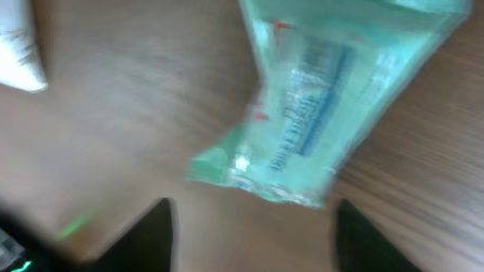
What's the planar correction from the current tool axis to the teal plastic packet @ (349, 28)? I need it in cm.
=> right 3.5 cm and up 4.0 cm
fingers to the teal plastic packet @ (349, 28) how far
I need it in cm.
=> roughly 7.1 cm
